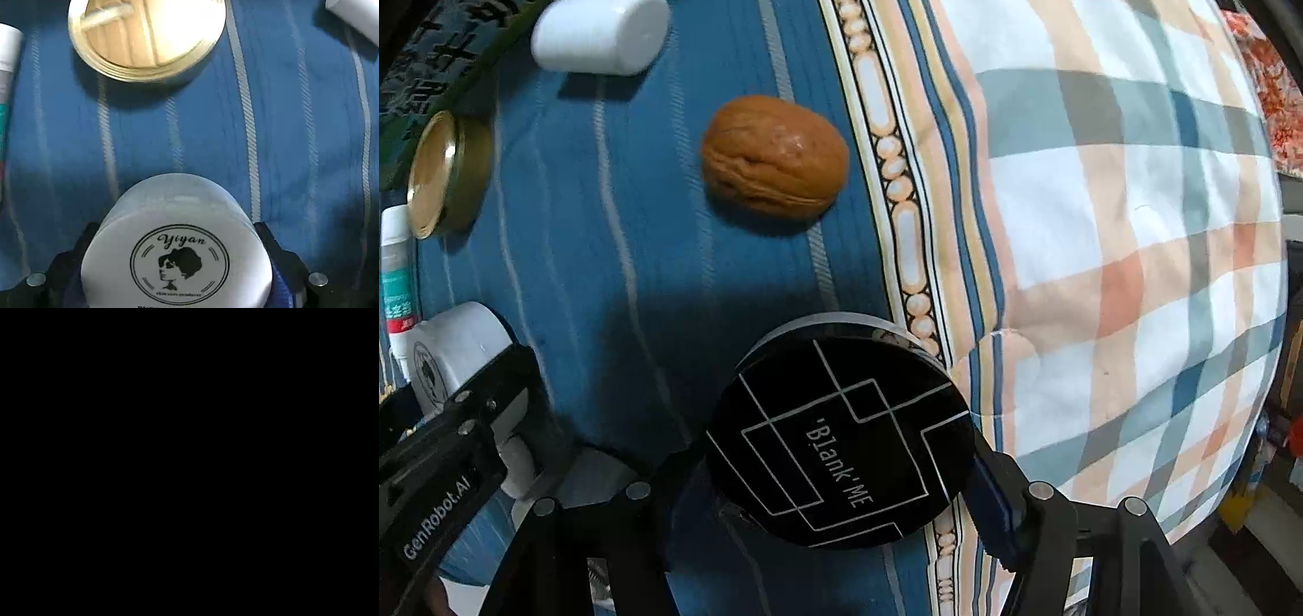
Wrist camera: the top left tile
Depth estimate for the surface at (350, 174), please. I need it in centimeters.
12.4 cm.

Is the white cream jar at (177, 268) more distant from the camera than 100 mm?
No.

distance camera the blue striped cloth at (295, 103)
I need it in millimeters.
118 mm.

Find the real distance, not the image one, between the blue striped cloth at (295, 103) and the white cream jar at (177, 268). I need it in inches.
3.5 in.

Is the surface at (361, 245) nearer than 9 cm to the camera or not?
No.

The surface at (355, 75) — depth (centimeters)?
11.8 cm.

